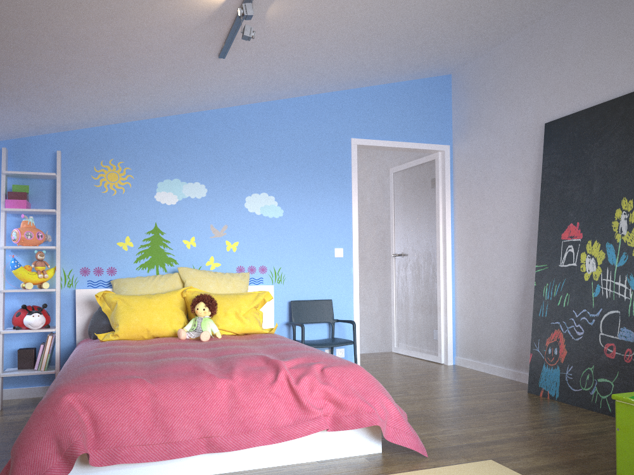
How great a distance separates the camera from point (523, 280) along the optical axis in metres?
4.50

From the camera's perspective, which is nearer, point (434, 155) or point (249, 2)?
point (249, 2)

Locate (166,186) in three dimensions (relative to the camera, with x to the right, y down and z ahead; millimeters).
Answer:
(-1222, -408, 4580)

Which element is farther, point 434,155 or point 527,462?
point 434,155

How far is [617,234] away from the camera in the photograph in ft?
11.5

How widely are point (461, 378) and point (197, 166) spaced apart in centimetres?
283

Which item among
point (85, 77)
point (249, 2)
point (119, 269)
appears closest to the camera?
point (249, 2)

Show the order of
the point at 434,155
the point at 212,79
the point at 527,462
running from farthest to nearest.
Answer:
the point at 434,155 → the point at 212,79 → the point at 527,462

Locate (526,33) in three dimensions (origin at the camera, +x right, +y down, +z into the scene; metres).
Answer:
(1.66, -1.61, 4.55)

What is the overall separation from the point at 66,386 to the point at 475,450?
1969mm

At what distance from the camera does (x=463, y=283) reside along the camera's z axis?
5284 mm

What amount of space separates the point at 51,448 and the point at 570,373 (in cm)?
316

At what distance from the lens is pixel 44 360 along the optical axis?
387 cm

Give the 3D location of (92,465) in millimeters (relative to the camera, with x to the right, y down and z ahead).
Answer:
(-900, 914, 2203)

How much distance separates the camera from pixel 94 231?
14.4 ft

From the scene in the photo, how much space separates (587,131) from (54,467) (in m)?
3.72

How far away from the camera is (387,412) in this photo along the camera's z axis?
268 cm

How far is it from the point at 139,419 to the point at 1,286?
7.14 feet

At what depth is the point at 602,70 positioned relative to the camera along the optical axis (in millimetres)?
3827

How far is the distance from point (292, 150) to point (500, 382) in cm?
262

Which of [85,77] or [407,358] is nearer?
[85,77]

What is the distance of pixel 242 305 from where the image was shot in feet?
13.2

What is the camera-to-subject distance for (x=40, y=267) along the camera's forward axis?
4.02 metres
